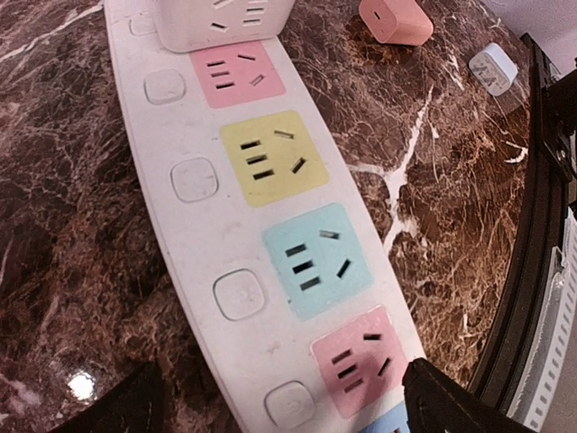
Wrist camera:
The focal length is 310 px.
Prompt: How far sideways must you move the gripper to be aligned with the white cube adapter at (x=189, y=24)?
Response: left by 3.7 cm

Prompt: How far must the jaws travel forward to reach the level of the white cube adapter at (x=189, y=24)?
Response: 5.5 cm

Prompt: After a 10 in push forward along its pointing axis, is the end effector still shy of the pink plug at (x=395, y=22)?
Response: no

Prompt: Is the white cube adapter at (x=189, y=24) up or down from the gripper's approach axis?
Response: up

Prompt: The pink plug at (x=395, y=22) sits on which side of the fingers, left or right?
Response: right

